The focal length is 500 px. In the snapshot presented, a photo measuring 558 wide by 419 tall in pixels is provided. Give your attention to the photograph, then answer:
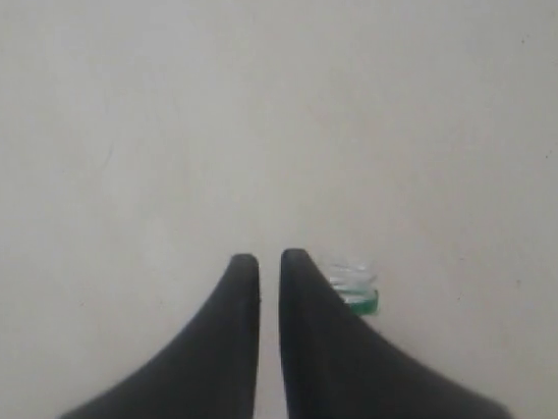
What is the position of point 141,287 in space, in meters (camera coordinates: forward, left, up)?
(0.256, 0.071, -0.040)

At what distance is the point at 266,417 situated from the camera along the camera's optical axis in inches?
9.56

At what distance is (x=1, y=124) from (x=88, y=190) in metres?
0.065

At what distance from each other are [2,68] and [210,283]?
0.534 ft

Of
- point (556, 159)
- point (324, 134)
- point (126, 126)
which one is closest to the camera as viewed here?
point (556, 159)

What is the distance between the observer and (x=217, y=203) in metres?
0.238

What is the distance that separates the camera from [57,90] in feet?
0.846

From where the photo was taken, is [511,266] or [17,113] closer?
[511,266]

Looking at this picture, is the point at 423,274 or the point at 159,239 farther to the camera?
the point at 159,239

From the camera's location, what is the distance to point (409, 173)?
0.209 metres

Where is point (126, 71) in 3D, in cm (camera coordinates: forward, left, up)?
(24.5, 7.5, 6.8)

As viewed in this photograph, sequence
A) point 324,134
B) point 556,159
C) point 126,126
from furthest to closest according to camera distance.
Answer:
point 126,126 → point 324,134 → point 556,159

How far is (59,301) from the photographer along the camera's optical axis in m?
0.271

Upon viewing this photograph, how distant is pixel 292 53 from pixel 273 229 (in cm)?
7.9

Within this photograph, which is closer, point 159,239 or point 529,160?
point 529,160

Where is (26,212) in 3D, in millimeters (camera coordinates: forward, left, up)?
(272, 138, -2)

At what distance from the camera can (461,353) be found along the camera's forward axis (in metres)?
0.212

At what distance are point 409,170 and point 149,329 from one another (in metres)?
0.151

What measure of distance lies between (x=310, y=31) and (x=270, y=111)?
0.125 feet

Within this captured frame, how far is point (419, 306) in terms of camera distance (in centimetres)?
21.5

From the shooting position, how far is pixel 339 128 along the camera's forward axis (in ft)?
0.709

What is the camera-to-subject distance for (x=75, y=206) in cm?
26.2

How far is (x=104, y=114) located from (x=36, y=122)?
4.3 cm
